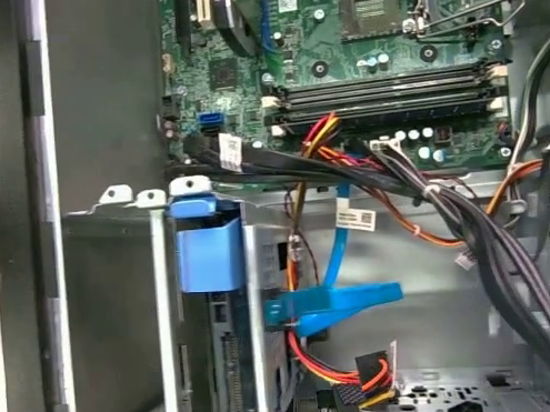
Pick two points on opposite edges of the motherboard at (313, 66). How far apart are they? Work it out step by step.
Physical span ≈ 23.8 cm
Edge pixels: (162, 66), (502, 66)
Span in pixels = 502 − 162 = 340 px
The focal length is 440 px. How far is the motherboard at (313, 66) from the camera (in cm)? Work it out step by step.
Distance = focal length × physical span / span in pixels = 440 × 23.8 / 340 = 30.8 cm
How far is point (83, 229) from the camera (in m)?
0.231
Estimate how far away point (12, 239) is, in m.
0.178
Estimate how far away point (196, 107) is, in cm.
32.7
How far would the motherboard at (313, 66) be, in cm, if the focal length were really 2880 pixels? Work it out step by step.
Distance = focal length × physical span / span in pixels = 2880 × 23.8 / 340 = 201.6 cm
